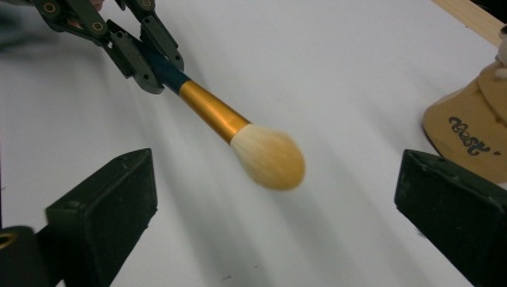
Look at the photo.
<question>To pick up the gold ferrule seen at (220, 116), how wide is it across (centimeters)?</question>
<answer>1.2 centimeters</answer>
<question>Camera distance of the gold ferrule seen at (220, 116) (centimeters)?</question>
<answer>12.9 centimeters</answer>
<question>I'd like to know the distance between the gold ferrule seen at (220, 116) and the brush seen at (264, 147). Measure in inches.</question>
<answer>1.2 inches</answer>
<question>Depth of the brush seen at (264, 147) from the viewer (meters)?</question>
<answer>0.115 meters</answer>
